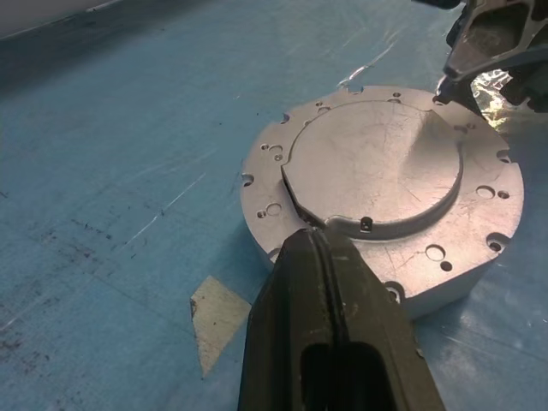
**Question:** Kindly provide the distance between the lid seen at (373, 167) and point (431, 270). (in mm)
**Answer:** I'd say 39 mm.

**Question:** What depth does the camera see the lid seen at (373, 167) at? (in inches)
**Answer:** Maybe 4.5 in.

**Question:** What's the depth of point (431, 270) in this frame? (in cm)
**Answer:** Close to 9.6 cm.

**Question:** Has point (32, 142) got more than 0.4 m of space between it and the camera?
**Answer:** No.

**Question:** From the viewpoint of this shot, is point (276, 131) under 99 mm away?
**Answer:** No.

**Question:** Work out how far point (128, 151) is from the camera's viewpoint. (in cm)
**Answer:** I'd estimate 21.2 cm.

